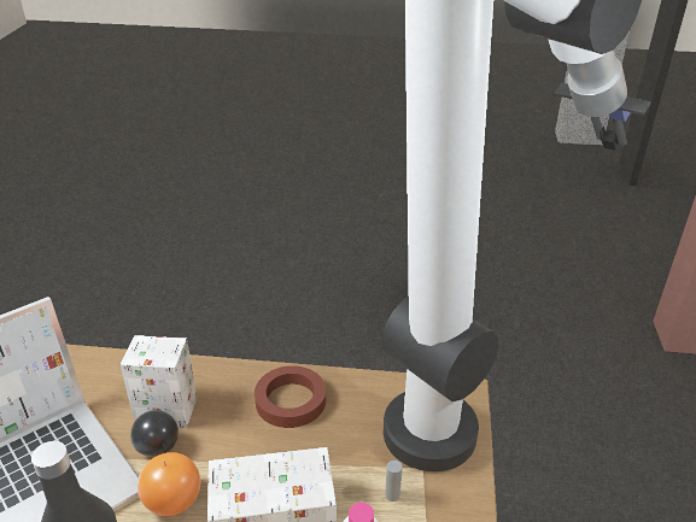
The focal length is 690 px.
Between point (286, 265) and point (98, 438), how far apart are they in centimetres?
164.3

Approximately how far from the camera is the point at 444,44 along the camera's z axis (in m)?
0.643

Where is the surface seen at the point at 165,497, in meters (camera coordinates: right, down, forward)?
(-0.233, 0.302, 0.887)

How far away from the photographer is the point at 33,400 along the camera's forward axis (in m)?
1.025

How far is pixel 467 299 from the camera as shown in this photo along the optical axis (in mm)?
853

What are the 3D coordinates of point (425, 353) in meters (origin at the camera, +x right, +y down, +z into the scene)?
(0.099, 0.120, 0.891)

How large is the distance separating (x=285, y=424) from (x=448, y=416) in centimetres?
25.3

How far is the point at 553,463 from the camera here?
6.168ft

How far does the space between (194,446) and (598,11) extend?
789mm

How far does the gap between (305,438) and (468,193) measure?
19.21 inches

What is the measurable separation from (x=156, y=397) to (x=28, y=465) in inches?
7.65

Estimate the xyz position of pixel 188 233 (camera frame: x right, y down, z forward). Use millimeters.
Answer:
(-644, -112, 2827)

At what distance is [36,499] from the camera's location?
0.936 meters

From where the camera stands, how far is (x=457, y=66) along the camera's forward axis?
65.5cm

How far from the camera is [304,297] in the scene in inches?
97.78

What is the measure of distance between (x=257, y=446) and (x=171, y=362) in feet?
0.588

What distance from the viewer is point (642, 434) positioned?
196.5cm

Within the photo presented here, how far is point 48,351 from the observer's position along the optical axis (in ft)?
3.324
